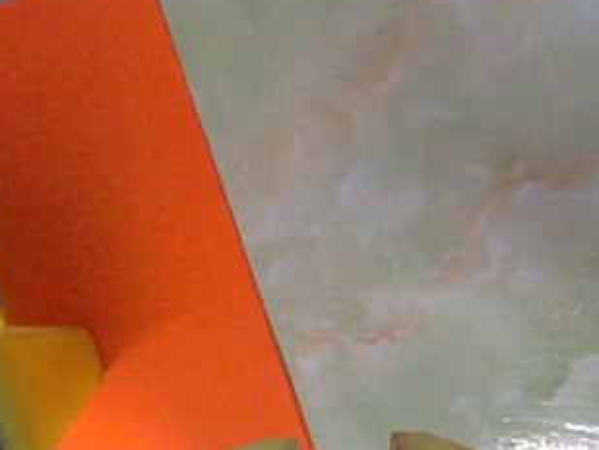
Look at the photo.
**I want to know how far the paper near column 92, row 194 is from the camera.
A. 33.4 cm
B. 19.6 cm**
B. 19.6 cm

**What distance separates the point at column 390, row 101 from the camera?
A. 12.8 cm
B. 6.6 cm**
A. 12.8 cm

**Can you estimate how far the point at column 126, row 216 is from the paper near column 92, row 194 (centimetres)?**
1.4 cm

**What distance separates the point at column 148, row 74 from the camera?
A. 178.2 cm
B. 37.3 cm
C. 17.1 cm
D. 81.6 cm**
C. 17.1 cm

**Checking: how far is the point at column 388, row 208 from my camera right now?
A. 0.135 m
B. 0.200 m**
A. 0.135 m

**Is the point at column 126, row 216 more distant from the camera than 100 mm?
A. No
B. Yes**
B. Yes

